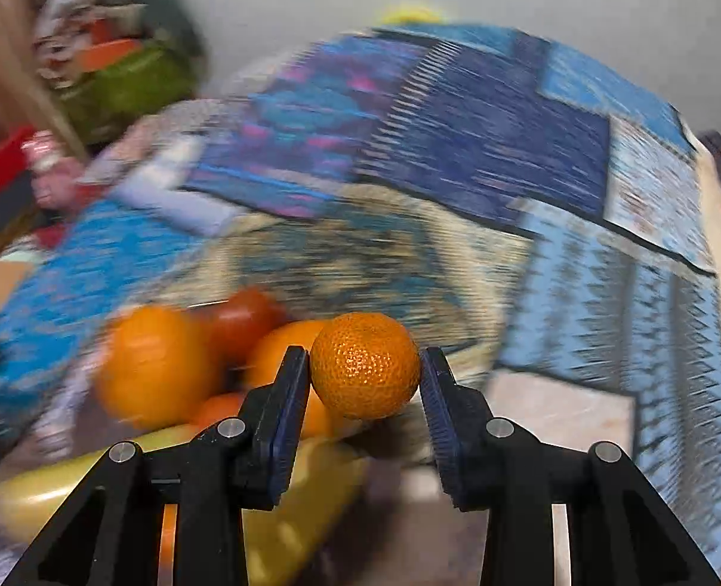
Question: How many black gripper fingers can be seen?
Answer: Two

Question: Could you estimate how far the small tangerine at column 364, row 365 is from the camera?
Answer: 0.101 m

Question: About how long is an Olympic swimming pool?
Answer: 50 metres

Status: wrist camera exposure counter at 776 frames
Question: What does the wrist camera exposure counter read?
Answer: The wrist camera exposure counter reads 776 frames.

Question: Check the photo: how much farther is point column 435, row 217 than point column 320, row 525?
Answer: 0.146 m

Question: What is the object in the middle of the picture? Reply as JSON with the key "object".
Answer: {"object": "orange citrus fruit"}

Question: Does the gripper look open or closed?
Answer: Closed on an object

